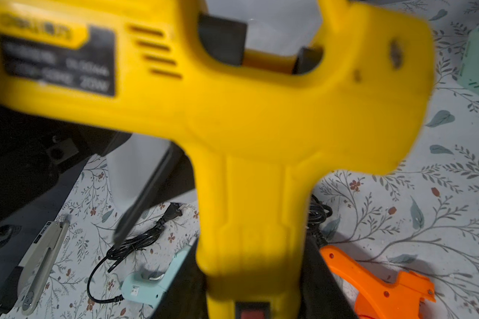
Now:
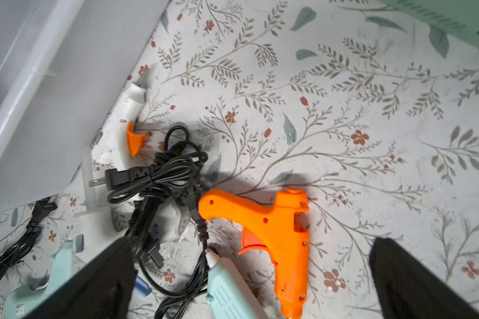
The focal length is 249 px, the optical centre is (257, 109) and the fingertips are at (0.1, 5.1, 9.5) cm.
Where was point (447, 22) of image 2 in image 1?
out of view
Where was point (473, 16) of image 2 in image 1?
out of view
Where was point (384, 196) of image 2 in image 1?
out of view
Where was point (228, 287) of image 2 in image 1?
out of view
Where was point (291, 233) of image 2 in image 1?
out of view
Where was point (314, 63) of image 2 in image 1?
[449, 160]
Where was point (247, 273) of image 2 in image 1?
out of view
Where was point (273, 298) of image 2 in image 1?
out of view
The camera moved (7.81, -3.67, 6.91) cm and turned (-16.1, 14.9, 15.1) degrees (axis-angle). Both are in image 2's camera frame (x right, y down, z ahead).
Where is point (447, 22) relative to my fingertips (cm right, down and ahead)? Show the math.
Match in image 1: out of view, so can't triangulate
Depth ~ 22.0 cm
Right of the camera ~ 16.9 cm
Down from the camera ~ -7.2 cm
Offset = (right, down, depth) - fingertips = (16.9, -7.2, 22.0) - (0.1, 5.1, 9.5) = (16.8, -12.3, 12.5) cm
Would closing now pinch that exact spot? no
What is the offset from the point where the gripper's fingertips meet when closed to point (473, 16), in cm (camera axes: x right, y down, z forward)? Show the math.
Match in image 1: out of view, so can't triangulate
Depth ~ 19.7 cm
Right of the camera ~ 17.2 cm
Down from the camera ~ -6.9 cm
Offset = (right, down, depth) - fingertips = (17.2, -6.9, 19.7) - (0.1, 5.1, 9.5) = (17.1, -12.0, 10.2) cm
Would closing now pinch that exact spot? no
